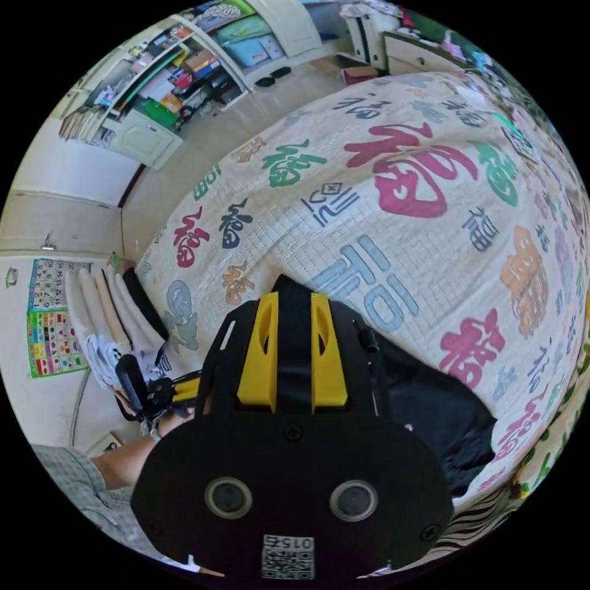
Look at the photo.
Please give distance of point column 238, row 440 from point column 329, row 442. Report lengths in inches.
About 1.1 in apart.
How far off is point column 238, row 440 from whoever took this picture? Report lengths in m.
Close to 0.042 m.
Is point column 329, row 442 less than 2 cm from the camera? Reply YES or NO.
NO
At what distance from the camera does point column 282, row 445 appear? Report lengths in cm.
It's roughly 4.1 cm from the lens.
